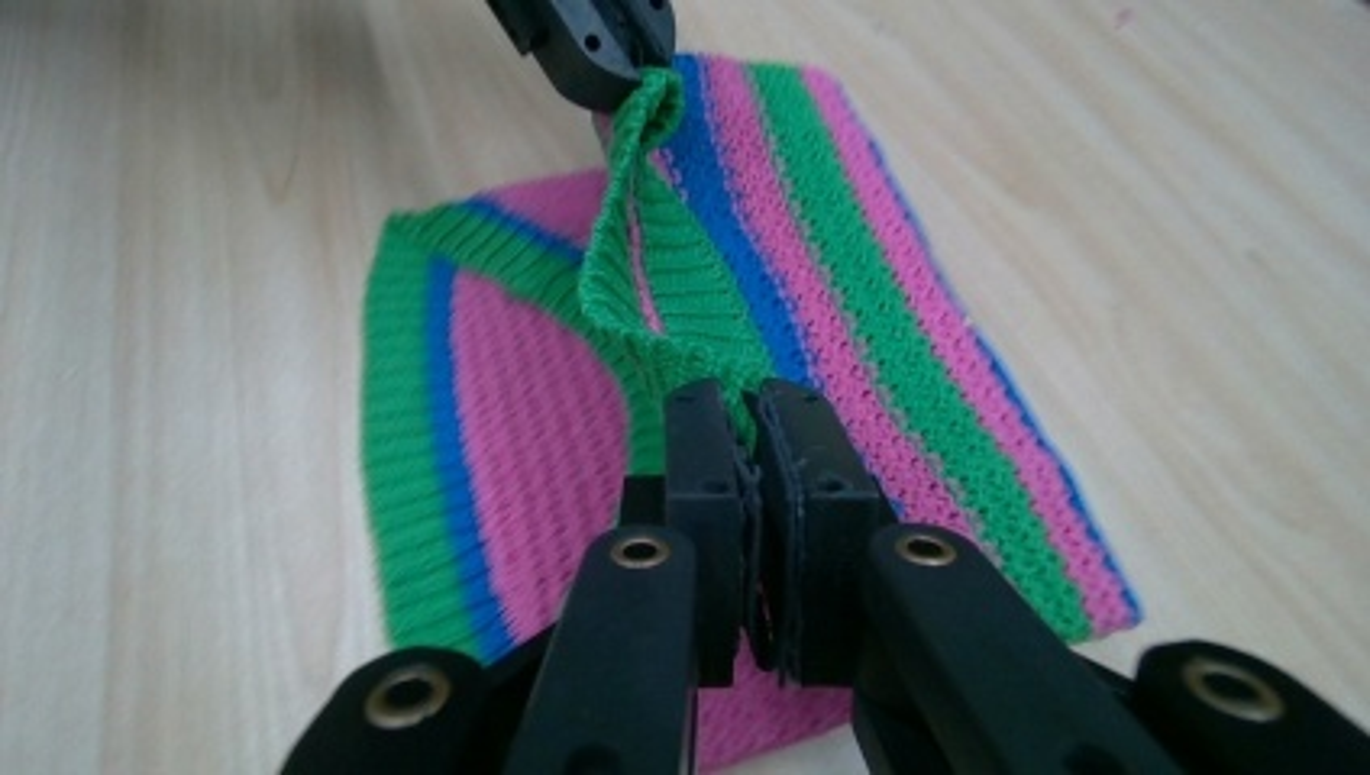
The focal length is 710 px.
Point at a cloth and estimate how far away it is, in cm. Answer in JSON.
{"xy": [722, 259], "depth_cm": 19.8}
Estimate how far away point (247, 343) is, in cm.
18.3
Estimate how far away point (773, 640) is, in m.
0.080
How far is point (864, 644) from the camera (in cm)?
7.2
